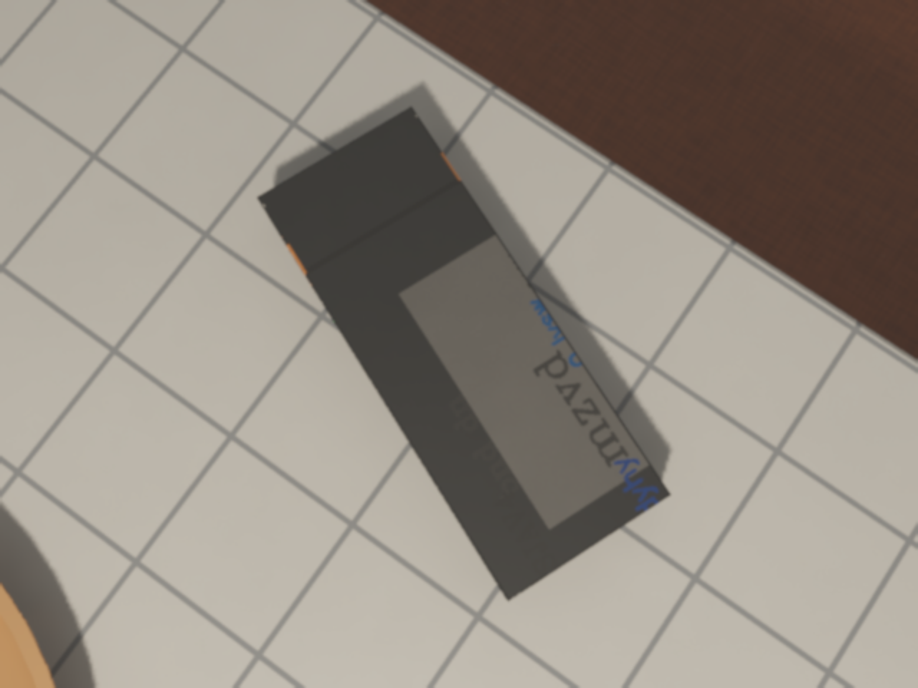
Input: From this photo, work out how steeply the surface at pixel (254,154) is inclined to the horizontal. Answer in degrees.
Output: 0
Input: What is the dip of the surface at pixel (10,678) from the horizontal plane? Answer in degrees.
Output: 27
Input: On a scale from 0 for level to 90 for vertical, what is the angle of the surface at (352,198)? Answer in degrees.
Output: 0
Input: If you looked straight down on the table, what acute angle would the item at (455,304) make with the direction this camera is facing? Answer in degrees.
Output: 31
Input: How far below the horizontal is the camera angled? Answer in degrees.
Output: 78
